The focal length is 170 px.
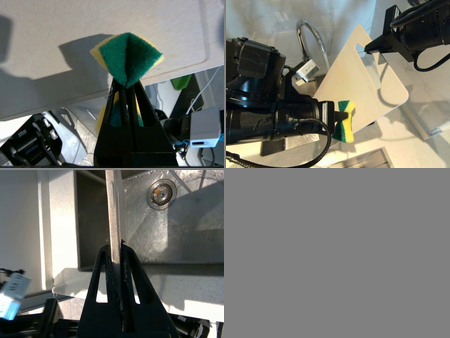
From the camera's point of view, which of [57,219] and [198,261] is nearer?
[198,261]

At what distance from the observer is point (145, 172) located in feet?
2.33

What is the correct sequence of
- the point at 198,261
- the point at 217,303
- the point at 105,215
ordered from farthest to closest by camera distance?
the point at 105,215
the point at 198,261
the point at 217,303

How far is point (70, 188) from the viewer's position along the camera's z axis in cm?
67.0

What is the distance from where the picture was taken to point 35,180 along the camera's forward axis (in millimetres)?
714

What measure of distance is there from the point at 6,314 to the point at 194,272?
17.22 inches

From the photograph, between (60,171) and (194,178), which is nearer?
(194,178)

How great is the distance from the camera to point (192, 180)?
0.62m

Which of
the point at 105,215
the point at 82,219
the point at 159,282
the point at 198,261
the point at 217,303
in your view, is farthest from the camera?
the point at 105,215

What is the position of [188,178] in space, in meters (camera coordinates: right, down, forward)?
(0.263, -0.265, 0.623)

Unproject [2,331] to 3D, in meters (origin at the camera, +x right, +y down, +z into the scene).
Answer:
(-0.147, 0.104, 0.218)

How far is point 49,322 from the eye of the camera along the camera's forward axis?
0.24 metres

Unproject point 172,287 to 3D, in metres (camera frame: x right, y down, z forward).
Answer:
(0.152, 0.085, 0.452)

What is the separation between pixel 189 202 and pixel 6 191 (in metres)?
0.67

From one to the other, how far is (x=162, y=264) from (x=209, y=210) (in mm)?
235

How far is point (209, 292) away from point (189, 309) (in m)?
0.06

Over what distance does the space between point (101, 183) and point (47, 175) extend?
0.24 meters

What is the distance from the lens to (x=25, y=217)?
677mm

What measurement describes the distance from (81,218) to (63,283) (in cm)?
27.7

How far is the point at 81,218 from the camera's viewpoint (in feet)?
2.23

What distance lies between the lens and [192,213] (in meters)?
0.61

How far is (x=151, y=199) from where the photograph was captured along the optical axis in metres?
0.70

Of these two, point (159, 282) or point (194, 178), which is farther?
point (194, 178)
